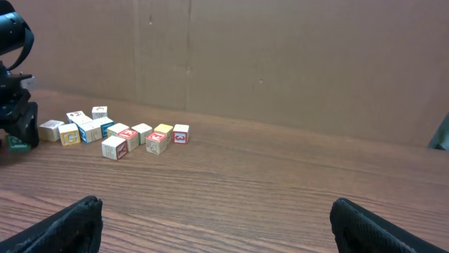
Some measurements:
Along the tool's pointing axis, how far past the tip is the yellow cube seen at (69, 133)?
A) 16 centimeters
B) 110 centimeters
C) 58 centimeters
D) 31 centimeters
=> D
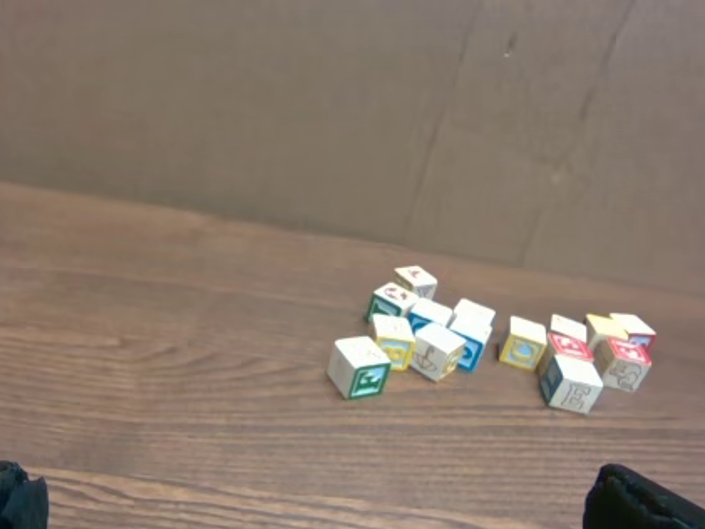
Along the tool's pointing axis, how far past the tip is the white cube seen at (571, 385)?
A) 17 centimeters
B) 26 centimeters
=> B
